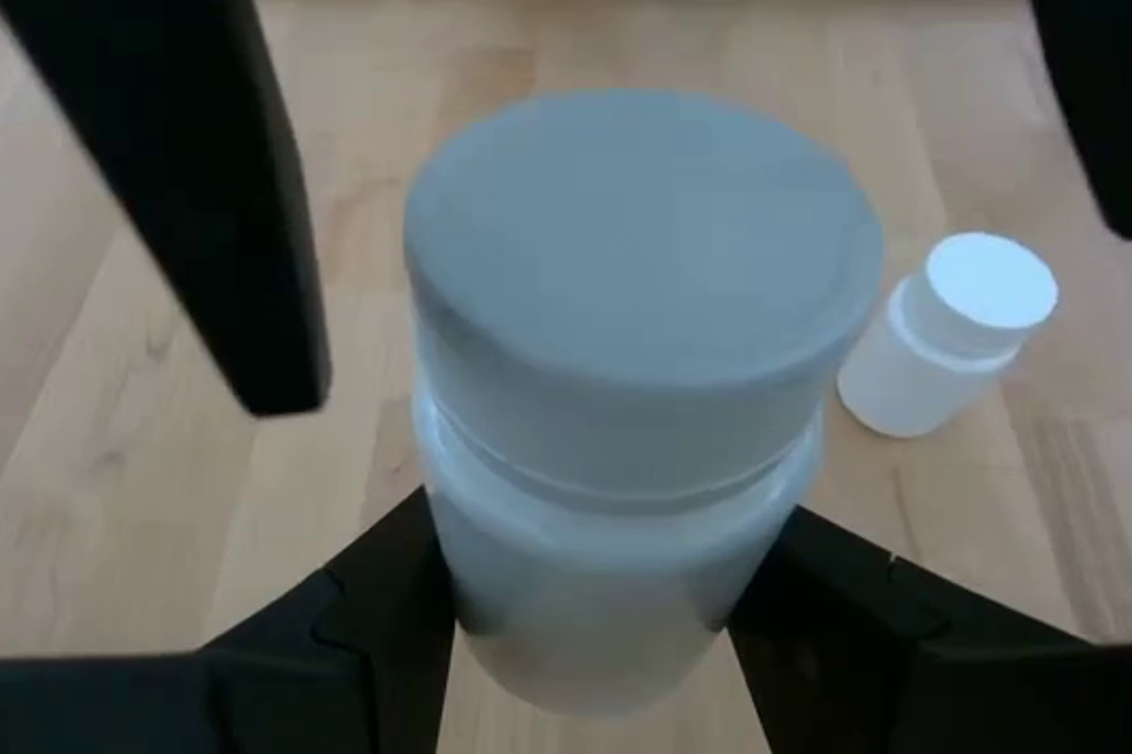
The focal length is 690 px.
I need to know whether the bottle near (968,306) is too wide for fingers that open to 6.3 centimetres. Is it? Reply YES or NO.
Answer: NO
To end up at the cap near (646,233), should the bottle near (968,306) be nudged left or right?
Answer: left
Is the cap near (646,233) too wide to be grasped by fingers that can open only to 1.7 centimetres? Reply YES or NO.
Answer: YES
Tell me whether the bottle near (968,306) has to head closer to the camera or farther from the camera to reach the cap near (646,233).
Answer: closer
